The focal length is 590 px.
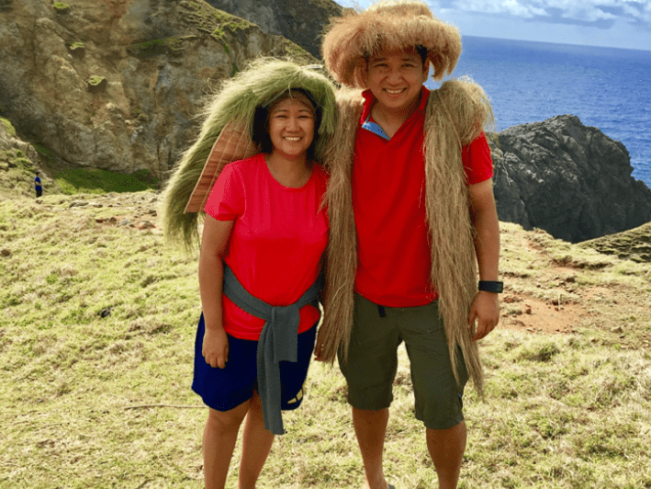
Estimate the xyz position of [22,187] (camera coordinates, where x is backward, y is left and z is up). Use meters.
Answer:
(-16.82, 8.34, 1.58)

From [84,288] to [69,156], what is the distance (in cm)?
2206

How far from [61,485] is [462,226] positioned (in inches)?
114

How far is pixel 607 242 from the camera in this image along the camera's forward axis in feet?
31.6

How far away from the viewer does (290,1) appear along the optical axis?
5124cm

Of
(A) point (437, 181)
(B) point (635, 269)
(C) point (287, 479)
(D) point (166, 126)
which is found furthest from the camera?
(D) point (166, 126)

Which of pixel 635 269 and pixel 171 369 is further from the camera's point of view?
pixel 635 269

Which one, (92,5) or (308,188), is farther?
(92,5)

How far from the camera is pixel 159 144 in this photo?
2828cm

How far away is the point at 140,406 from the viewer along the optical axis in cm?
459

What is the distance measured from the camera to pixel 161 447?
403 cm

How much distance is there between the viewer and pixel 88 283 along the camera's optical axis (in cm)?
705

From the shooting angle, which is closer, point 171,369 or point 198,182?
point 198,182

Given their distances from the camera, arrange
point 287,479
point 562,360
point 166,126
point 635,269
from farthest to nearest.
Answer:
point 166,126, point 635,269, point 562,360, point 287,479

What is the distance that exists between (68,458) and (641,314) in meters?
5.48

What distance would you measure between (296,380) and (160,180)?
25.4 meters

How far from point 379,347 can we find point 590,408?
2061mm

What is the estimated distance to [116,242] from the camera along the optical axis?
27.3ft

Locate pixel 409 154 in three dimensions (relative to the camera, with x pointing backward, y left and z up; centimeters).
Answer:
(-274, -39, 42)

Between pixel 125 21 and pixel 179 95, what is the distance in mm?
4883

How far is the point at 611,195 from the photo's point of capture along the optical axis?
97.7 ft

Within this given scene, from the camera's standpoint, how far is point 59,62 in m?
27.2

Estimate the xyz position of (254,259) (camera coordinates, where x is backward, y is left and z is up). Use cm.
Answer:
(-268, 32, -7)
